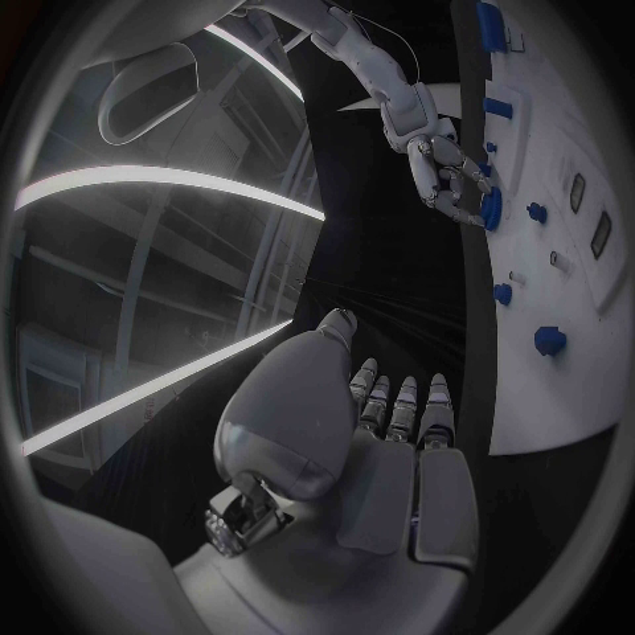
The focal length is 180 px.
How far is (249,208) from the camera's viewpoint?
204.0cm

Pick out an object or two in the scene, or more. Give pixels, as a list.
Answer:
- wheel [491, 207]

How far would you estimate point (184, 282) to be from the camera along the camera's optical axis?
175.8 centimetres

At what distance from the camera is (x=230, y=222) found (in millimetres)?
1951

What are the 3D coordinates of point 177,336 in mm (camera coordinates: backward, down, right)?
(-1835, 169, -1809)

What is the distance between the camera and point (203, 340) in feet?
6.521

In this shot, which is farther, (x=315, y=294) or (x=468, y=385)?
(x=315, y=294)

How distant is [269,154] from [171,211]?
1.484 meters

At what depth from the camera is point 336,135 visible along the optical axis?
1100 millimetres

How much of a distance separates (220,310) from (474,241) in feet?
7.928

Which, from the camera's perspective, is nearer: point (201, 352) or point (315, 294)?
point (315, 294)

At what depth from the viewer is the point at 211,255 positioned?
188.1 centimetres

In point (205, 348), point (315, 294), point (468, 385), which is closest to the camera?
point (468, 385)

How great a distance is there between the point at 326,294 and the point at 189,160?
7.068 ft

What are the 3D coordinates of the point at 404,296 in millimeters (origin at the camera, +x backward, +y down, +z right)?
(-1069, -120, 546)

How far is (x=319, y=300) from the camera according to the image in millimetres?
1424

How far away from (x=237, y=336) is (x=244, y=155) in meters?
2.018

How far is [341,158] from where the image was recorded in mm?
1230
